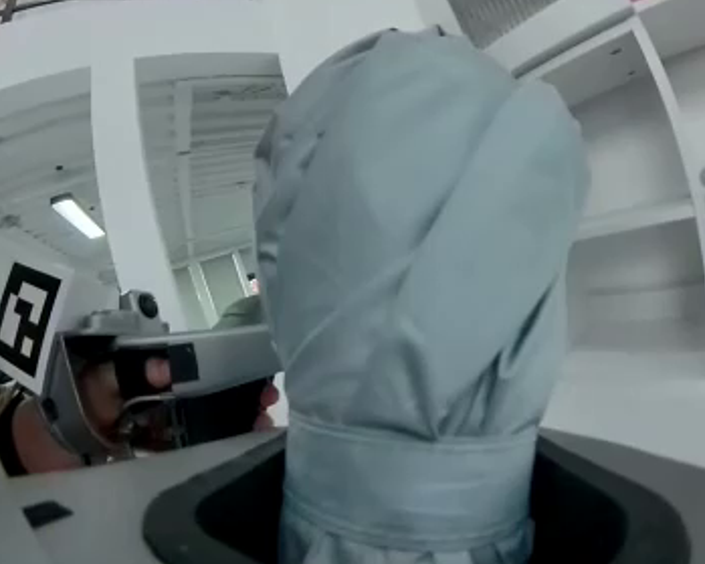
Which one's further back, the point at (205, 383) or the point at (425, 79)?
The point at (205, 383)
Which one's further back, the point at (194, 180) or the point at (342, 381)?
The point at (194, 180)
Which one's further back, the point at (182, 217) or the folded grey-blue umbrella located at (403, 312)?
The point at (182, 217)
Looking at this photo, what's the depth of the point at (279, 271) (centimetres)?
8.2cm
distance from camera to the point at (419, 282) (centimetres)?
6.3cm
